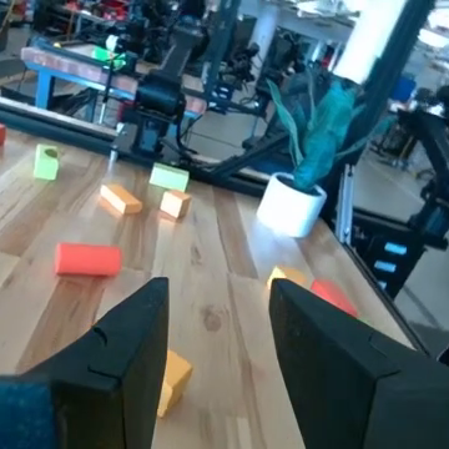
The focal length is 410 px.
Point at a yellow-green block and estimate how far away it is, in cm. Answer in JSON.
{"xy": [168, 176], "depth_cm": 68.6}
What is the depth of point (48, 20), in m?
4.669
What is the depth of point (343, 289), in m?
0.551
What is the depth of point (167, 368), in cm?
28.8
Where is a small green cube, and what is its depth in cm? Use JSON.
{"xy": [46, 162], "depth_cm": 57.9}
